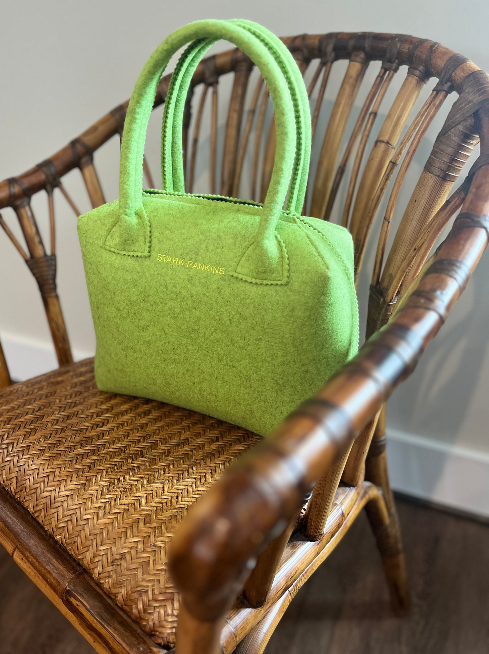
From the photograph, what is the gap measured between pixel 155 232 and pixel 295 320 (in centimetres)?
19

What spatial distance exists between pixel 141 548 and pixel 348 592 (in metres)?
0.58

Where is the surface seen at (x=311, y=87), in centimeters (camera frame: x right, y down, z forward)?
(10, -36, 68)

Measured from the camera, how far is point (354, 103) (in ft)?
2.42

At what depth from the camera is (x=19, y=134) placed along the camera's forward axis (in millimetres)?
1030

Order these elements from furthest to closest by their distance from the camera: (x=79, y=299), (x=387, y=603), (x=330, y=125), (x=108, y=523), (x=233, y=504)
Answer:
1. (x=79, y=299)
2. (x=387, y=603)
3. (x=330, y=125)
4. (x=108, y=523)
5. (x=233, y=504)

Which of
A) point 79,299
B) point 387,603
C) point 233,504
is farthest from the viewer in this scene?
point 79,299

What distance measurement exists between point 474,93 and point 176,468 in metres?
0.50

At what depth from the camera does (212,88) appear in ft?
2.33

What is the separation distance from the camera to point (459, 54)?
524 mm

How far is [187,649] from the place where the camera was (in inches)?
10.9

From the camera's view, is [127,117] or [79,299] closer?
[127,117]

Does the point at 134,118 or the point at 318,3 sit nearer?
the point at 134,118

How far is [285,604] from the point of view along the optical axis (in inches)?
18.5

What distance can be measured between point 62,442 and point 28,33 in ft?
2.86

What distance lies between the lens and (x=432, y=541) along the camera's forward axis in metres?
0.91

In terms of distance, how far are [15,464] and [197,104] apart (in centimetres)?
70

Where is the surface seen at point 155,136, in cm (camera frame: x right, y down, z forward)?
(-18, -38, 90)

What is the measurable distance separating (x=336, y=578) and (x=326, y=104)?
0.85 meters

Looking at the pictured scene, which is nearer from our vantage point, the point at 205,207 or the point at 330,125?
the point at 205,207

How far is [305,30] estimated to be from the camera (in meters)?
0.74

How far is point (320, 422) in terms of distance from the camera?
24 centimetres

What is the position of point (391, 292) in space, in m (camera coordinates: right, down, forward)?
(0.17, -0.04, 0.54)
